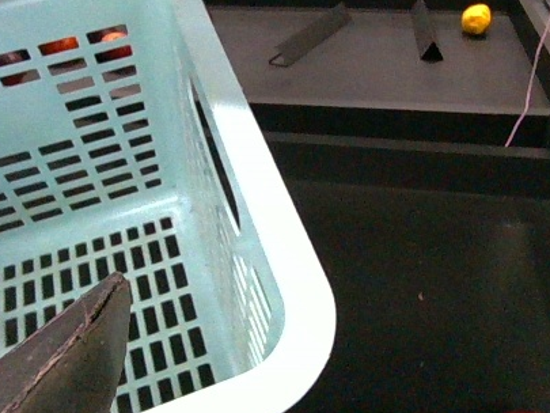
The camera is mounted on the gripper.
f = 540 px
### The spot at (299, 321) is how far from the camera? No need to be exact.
0.18 metres.

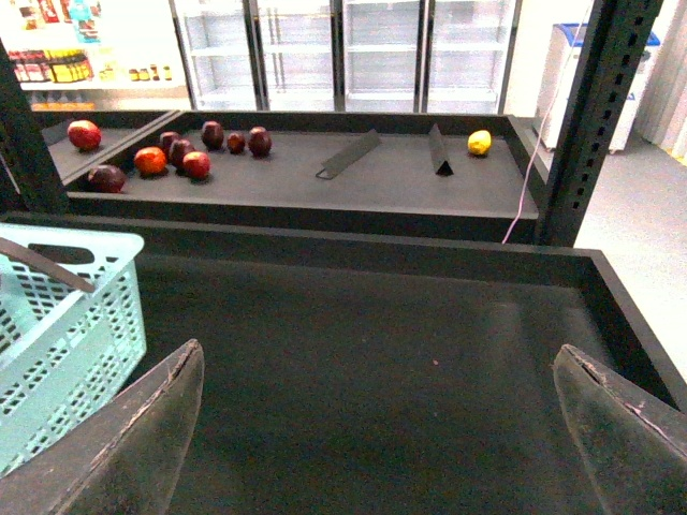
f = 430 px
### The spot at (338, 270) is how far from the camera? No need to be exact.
0.85 metres.

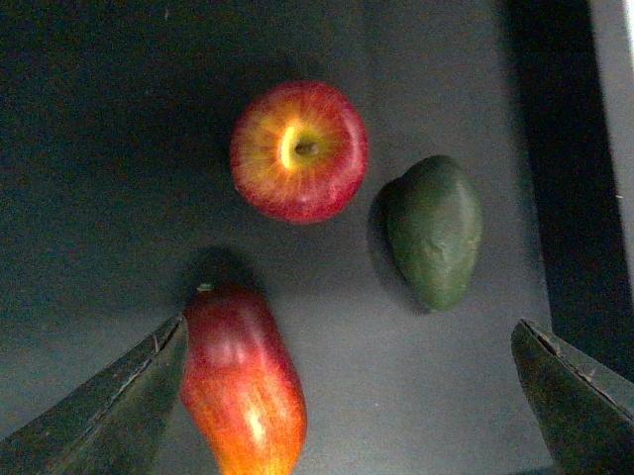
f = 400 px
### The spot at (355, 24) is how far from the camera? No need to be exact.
0.29 metres.

